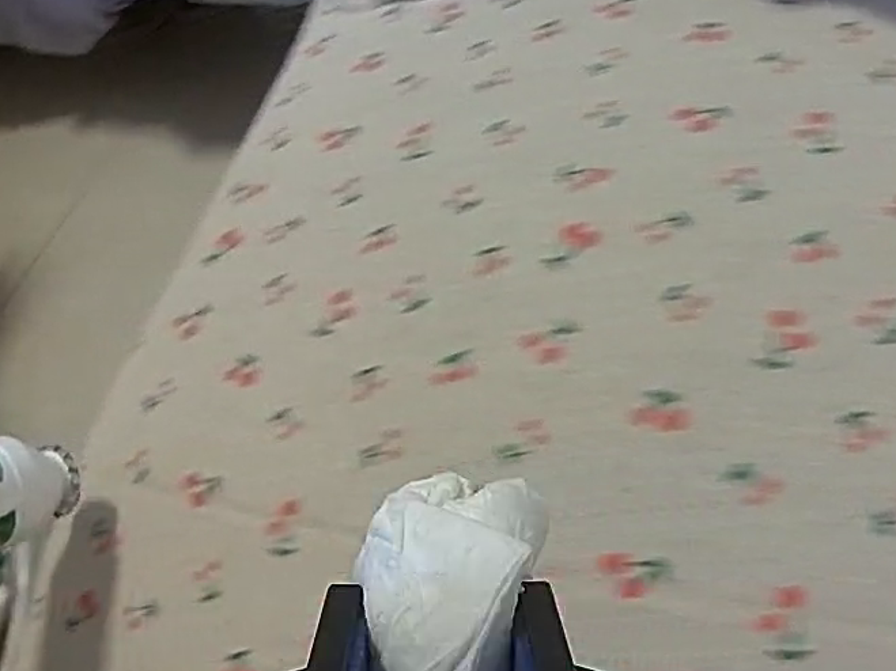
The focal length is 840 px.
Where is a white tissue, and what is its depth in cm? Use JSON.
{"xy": [446, 554], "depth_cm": 11.2}
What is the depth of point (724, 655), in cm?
18.7
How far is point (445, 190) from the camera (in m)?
0.30
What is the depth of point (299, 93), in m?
0.37
